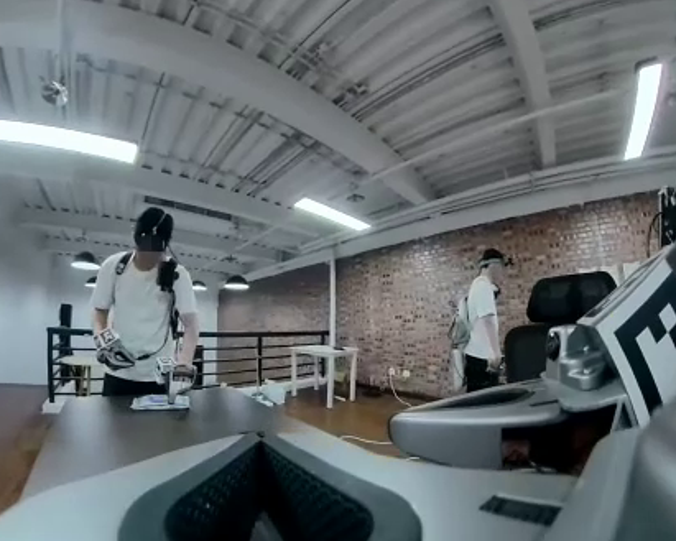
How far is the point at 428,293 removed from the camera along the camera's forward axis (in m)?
3.785

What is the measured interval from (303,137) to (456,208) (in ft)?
7.560

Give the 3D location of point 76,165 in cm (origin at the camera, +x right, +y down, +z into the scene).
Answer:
(-278.0, -135.1, 171.6)

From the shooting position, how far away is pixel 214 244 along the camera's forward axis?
186.00 inches

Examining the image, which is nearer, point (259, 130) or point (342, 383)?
point (259, 130)

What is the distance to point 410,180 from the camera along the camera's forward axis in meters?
3.080

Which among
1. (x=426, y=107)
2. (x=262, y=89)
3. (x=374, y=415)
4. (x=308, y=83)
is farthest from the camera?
(x=374, y=415)

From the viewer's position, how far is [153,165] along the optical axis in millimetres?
2391

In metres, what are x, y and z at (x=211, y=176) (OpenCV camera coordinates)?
(-1.584, -1.291, 2.909)

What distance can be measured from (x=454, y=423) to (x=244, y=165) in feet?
10.652

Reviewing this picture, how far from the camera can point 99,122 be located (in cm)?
151.7

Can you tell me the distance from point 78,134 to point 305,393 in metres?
4.133

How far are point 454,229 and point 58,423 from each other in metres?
4.293

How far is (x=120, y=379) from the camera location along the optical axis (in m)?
0.867

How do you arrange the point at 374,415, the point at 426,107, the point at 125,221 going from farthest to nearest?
the point at 125,221, the point at 374,415, the point at 426,107

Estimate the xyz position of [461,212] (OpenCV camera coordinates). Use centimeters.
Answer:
(178.1, -82.9, 361.7)

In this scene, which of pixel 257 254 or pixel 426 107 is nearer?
pixel 426 107

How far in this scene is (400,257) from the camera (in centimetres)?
416.4

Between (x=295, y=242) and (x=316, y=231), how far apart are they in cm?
81.9

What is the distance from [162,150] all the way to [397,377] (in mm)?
4469

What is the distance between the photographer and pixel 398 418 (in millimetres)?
143

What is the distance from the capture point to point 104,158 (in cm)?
197.7

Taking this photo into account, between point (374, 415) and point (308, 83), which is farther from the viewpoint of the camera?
point (374, 415)
